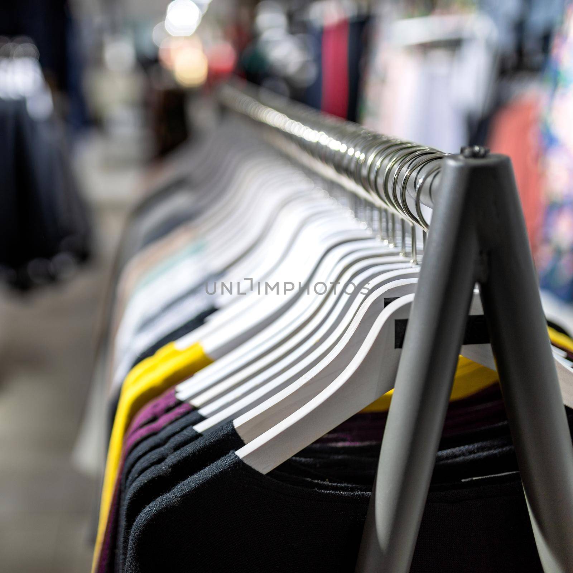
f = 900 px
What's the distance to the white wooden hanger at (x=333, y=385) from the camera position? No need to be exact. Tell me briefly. That's 83 centimetres.
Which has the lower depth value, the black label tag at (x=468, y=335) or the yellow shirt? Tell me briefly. The black label tag.
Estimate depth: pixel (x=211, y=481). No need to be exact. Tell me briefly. Estimated at 81 centimetres.
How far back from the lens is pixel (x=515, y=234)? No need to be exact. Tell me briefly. Looks like 73 centimetres.
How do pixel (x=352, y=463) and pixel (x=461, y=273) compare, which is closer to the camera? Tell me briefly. Pixel (x=461, y=273) is in front.
